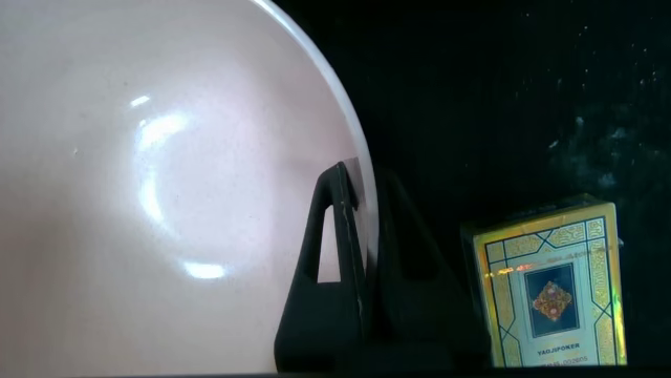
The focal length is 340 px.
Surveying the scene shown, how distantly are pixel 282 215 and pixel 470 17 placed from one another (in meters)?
0.114

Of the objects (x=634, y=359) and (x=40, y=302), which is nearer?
(x=40, y=302)

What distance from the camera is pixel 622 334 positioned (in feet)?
0.511

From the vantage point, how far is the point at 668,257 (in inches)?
6.37

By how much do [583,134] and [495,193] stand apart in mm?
45

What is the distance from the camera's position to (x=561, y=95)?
145 mm

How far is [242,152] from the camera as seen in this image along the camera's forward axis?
14.6cm

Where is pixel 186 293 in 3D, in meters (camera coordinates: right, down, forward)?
(-0.069, 0.051, 0.162)

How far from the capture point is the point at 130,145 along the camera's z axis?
15.0 cm

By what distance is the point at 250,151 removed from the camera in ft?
0.477

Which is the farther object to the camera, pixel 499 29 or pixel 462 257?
pixel 462 257

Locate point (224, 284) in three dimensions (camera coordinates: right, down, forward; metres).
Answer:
(-0.050, 0.046, 0.162)

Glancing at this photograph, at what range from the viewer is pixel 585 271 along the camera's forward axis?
14.7 cm

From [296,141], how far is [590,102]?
12.9 cm

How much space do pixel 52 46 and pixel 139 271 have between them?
0.100 m

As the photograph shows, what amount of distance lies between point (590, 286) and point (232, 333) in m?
0.163

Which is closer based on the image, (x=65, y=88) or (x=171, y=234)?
(x=65, y=88)

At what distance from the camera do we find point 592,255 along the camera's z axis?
0.478 ft

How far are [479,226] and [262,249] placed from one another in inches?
3.95

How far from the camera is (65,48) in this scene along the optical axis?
12.6 centimetres

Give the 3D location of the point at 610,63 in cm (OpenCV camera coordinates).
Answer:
(12.0, -5.3, 14.2)
